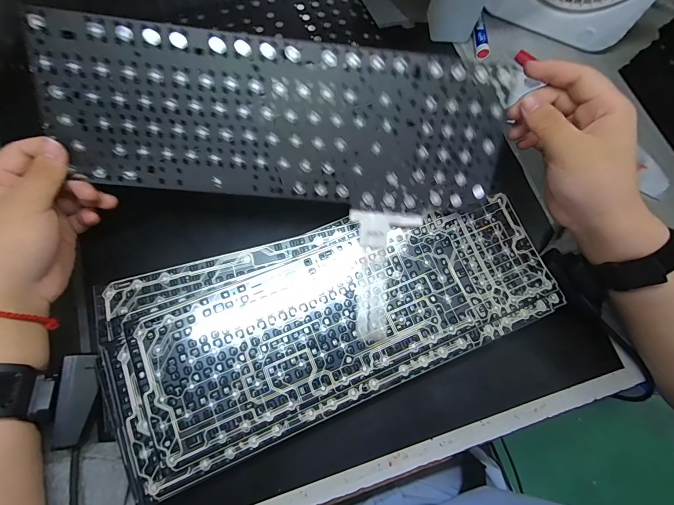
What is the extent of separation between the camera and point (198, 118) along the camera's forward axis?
0.269 m

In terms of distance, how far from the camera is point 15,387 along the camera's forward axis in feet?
0.738

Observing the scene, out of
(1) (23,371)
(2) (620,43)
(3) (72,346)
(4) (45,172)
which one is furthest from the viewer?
(2) (620,43)

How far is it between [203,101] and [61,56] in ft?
0.336

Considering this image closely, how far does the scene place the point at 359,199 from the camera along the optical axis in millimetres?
291

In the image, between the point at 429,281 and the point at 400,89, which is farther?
the point at 429,281

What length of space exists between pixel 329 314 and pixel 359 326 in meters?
0.028

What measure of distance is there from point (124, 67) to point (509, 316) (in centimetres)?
37.7

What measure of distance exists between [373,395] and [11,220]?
0.304 m

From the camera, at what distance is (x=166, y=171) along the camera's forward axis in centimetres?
27.6

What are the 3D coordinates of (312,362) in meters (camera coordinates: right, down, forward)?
(-0.020, 0.093, 0.268)

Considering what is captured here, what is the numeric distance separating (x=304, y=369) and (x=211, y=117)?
0.721 ft

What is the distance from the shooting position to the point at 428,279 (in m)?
0.297

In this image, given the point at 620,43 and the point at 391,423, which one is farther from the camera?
the point at 620,43

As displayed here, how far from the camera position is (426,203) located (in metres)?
0.295

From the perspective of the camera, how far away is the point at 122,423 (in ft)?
0.812

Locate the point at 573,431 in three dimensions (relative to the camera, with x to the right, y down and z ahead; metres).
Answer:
(0.343, 0.260, 0.455)

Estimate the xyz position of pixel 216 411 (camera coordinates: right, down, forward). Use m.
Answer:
(-0.095, 0.125, 0.251)

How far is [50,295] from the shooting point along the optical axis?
265mm

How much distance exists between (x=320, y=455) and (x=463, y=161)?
11.10 inches

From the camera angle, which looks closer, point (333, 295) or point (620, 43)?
point (333, 295)

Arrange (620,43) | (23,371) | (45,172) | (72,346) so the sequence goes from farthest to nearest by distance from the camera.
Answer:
(620,43) → (72,346) → (45,172) → (23,371)

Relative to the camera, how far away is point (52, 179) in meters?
0.258
